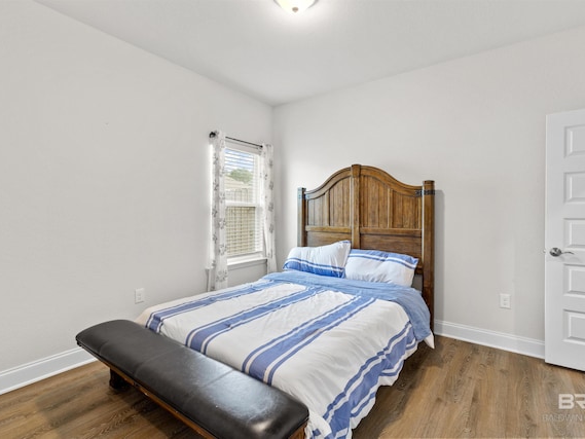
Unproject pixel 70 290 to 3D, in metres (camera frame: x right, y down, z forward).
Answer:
(-1.70, 0.54, 2.49)

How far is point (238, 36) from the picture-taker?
264 cm

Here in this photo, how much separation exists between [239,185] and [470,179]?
8.16 ft

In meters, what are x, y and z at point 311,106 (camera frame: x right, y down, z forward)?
(0.23, -1.40, 3.97)

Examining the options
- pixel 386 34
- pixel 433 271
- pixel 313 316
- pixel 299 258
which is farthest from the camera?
pixel 299 258

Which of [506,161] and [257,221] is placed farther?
[257,221]

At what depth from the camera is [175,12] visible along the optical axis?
2.36 m

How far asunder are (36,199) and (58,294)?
712mm

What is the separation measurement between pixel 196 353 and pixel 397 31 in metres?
2.70

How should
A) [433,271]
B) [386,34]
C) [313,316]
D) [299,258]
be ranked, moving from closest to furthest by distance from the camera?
1. [313,316]
2. [386,34]
3. [433,271]
4. [299,258]

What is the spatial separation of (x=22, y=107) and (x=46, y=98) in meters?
0.17

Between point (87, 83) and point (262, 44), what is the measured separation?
144 cm

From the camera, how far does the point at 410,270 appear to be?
9.75ft

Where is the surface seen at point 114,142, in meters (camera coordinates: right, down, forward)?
(-1.50, -0.65, 2.74)

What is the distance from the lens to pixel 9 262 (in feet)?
7.25

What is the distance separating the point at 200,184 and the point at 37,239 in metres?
1.48

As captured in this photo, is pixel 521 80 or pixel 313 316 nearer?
pixel 313 316

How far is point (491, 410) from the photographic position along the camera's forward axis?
6.25 feet

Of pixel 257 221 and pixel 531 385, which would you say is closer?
pixel 531 385

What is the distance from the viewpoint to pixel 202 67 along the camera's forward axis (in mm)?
3214

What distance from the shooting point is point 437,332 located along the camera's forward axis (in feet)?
10.2

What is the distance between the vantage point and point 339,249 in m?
3.41

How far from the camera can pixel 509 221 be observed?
275 centimetres
